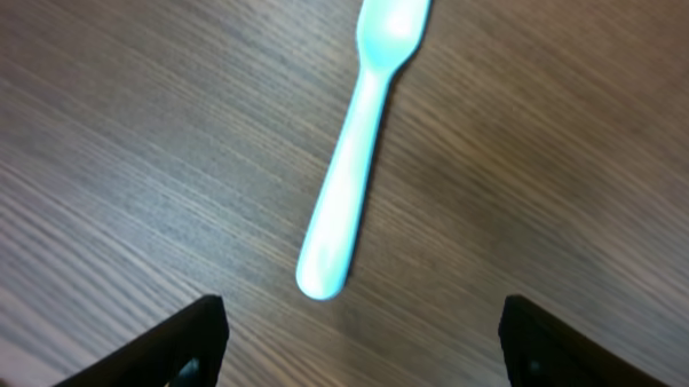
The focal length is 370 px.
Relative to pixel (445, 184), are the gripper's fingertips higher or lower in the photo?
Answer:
Lower.
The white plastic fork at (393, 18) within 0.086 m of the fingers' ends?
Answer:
No.
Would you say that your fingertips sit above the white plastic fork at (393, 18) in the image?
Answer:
No.
